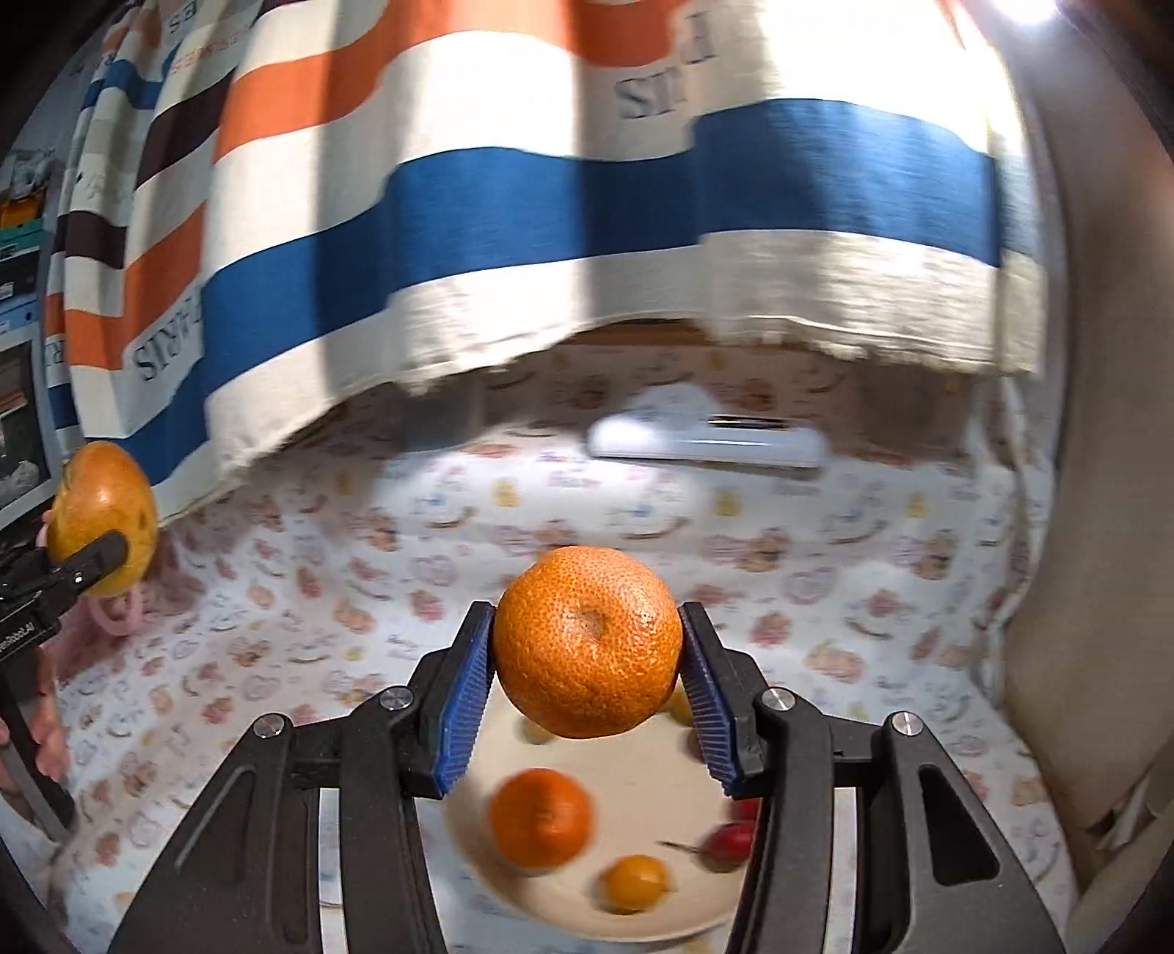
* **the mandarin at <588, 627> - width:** 1.8 inches
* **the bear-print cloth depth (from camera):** 10.2 inches
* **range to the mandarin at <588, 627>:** 3.9 inches
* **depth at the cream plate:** 7.8 inches
